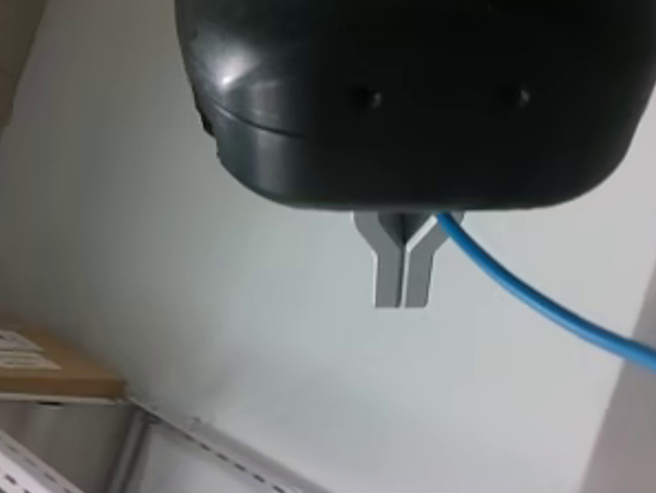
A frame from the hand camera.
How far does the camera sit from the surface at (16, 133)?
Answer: 2.04m
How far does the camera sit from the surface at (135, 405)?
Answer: 1.43m
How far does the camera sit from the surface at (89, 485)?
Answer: 1.39m
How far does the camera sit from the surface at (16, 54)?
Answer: 2.08m
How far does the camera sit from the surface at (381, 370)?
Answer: 1.14m
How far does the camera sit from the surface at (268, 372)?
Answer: 1.27m
